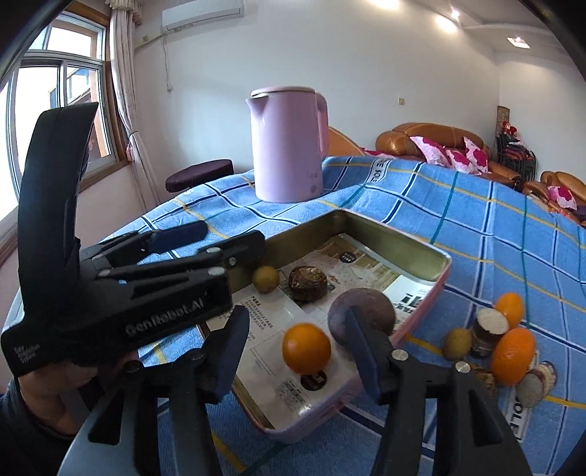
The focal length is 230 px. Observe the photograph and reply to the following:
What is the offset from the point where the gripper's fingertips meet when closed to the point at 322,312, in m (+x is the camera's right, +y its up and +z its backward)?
(0.022, -0.017, -0.066)

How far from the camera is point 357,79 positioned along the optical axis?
5.982 ft

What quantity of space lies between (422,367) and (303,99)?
0.395 metres

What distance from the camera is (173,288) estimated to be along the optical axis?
75 mm

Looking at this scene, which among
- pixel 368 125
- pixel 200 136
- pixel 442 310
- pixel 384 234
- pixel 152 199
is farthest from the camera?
pixel 368 125

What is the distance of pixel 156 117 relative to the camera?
1.605 meters

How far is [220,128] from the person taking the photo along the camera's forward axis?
6.099 feet

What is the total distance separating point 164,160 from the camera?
1868mm

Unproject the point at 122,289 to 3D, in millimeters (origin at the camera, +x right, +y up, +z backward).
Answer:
(-66, -14, -66)

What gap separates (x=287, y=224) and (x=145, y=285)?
261mm

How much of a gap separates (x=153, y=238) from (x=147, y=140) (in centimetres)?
234.9

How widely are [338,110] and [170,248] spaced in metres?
2.422

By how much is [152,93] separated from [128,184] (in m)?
0.970

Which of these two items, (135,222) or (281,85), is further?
(281,85)

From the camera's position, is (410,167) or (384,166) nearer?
(410,167)

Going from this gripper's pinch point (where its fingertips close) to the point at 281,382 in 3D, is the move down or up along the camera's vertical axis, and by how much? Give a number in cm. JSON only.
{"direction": "down", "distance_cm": 5.8}

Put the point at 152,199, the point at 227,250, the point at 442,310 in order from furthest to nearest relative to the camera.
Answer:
the point at 152,199 → the point at 442,310 → the point at 227,250

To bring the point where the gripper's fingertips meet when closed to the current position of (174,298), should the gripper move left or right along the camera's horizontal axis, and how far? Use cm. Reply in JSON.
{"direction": "left", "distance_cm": 4.6}

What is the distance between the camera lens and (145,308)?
6.6 cm

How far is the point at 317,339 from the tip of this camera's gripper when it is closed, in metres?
0.028

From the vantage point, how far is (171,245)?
164 mm

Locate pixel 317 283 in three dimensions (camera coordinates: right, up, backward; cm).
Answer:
(2.0, -2.8, -20.1)

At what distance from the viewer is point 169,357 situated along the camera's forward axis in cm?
16.0

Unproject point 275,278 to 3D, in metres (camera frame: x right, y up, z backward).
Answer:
(-0.019, -0.025, -0.213)

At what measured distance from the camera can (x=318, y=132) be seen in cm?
38.2

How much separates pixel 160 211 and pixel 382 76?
2696 millimetres

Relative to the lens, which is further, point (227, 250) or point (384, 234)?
point (384, 234)
